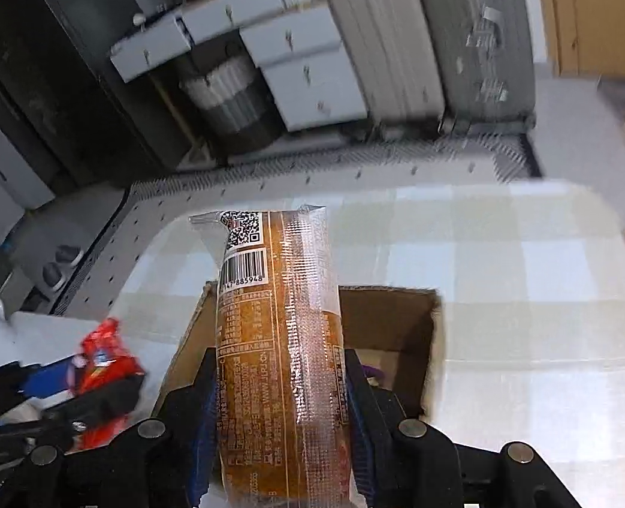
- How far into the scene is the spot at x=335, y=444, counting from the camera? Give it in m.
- Around 0.10 metres.
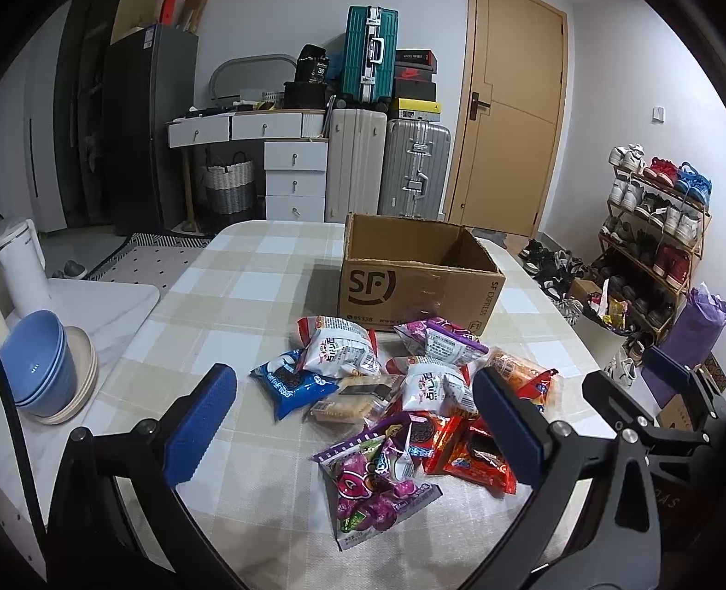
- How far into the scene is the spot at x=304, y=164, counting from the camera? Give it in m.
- Around 1.69 metres.
